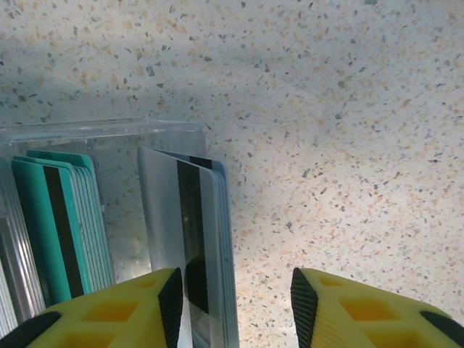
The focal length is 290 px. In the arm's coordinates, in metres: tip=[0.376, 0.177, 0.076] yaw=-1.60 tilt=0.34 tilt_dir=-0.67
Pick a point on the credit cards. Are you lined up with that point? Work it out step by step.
Credit cards: pixel (59, 217)
Spot straight below the gripper: (237, 282)
Error right in the picture ≈ -0.057 m
Error up in the picture ≈ 0.021 m
Picture right, in the arm's axes = (cos(yaw), sin(yaw)) = (cos(-1.60), sin(-1.60)) = (-0.029, -1.000)
Picture up, in the arm's axes = (-sin(yaw), cos(yaw)) = (1.000, -0.029)
Move = error right × picture right + error up × picture up = -0.057 × (-0.029, -1.000) + 0.021 × (1.000, -0.029) = (0.023, 0.056) m
Target = tip + move = (0.376, 0.177) + (0.023, 0.056) = (0.399, 0.233) m
Length of the move = √(0.023² + 0.056²) = 0.061 m
Lined up (within 0.02 m)? 0.061 ≥ 0.02, so no
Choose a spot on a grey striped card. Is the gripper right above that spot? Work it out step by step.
Grey striped card: pixel (190, 217)
Spot straight below the gripper: (237, 282)
Error right in the picture ≈ -0.014 m
Error up in the picture ≈ 0.021 m
Picture right, in the arm's axes = (cos(yaw), sin(yaw)) = (cos(-1.60), sin(-1.60)) = (-0.029, -1.000)
Picture up, in the arm's axes = (-sin(yaw), cos(yaw)) = (1.000, -0.029)
Move = error right × picture right + error up × picture up = -0.014 × (-0.029, -1.000) + 0.021 × (1.000, -0.029) = (0.021, 0.013) m
Target = tip + move = (0.376, 0.177) + (0.021, 0.013) = (0.397, 0.190) m
Length of the move = √(0.021² + 0.013²) = 0.025 m
Lined up (within 0.02 m)? 0.025 ≥ 0.02, so no
